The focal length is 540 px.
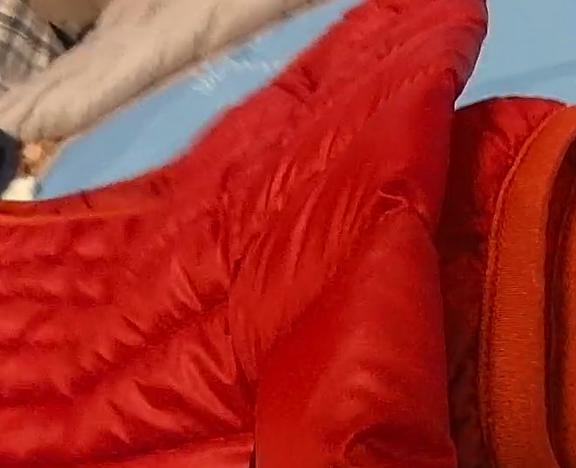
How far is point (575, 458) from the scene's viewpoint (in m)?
0.072

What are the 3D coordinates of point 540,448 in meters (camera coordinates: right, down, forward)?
(0.038, 0.031, 0.069)

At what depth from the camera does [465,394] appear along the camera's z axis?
0.079 metres

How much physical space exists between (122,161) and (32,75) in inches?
34.62

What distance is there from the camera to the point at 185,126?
1.880 ft

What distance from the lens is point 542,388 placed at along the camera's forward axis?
0.075 meters

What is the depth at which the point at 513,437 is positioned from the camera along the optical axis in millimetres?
71

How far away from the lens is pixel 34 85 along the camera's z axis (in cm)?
101.5

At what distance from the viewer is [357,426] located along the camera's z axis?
63 mm

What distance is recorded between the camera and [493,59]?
13.29 inches

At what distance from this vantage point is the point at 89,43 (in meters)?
1.127

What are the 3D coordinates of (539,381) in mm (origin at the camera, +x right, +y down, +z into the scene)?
(40, 23, 75)

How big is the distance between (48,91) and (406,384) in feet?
3.490

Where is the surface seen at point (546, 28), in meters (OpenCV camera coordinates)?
(0.179, -0.153, 0.332)
